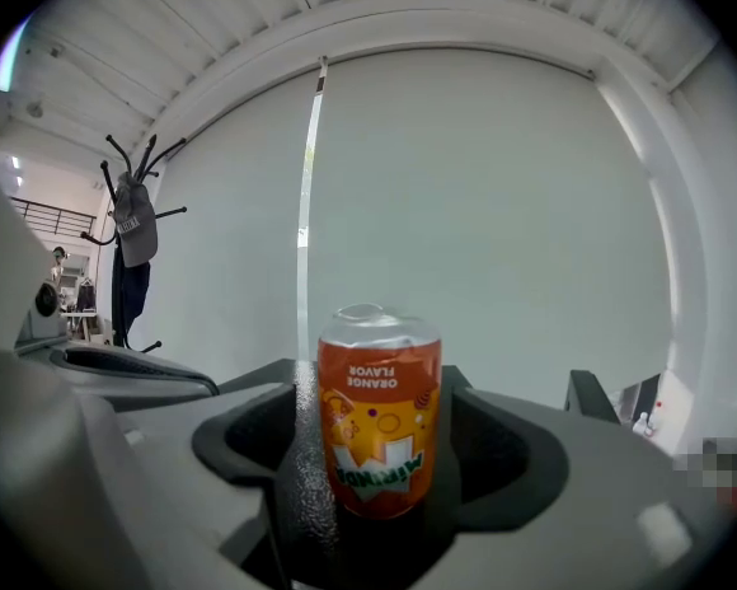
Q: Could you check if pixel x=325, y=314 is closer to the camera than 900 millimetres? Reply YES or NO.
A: YES
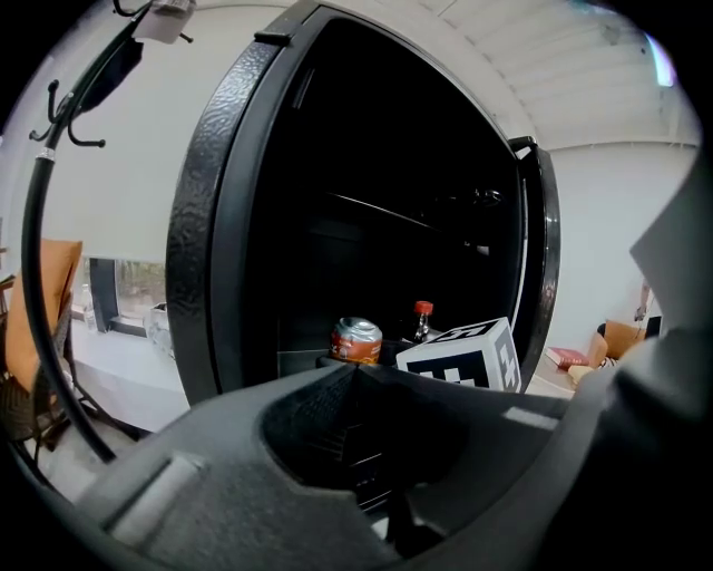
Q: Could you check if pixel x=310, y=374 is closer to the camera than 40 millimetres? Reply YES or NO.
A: NO
